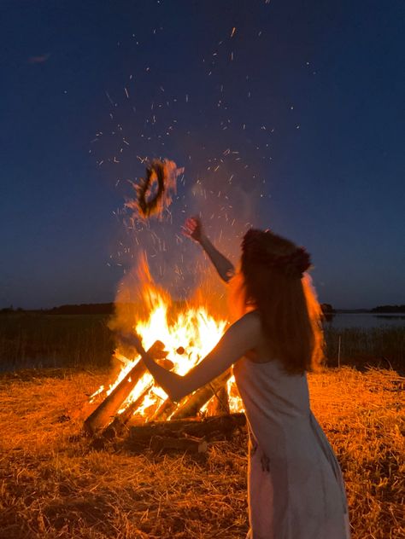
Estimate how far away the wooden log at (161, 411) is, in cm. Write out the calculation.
Edges: (171, 400), (151, 422)
True span: about 36.5 cm
Span in the image = sqrt((171 - 151)^2 + (422 - 400)^2) = 30 px
Focal length: about 470 px
Distance = focal length * true span / span in the image = 470 * 36.5 / 30 = 571.8 cm
